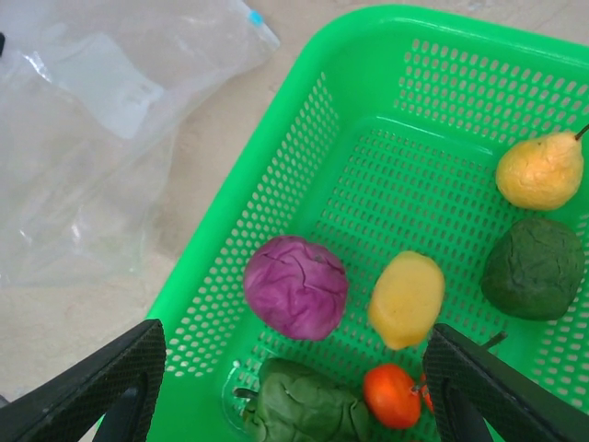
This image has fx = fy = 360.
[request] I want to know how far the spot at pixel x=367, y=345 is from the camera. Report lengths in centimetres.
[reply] Roughly 28.7 centimetres.
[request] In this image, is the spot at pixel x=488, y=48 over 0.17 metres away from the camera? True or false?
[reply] true
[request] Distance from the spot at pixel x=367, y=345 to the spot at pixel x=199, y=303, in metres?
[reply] Looks like 0.137 metres.
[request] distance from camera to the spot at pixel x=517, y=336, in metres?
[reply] 0.268 metres or so.
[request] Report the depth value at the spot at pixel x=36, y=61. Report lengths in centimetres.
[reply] I'd say 44.6 centimetres.
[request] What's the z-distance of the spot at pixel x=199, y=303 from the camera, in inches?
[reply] Depth: 9.4 inches.
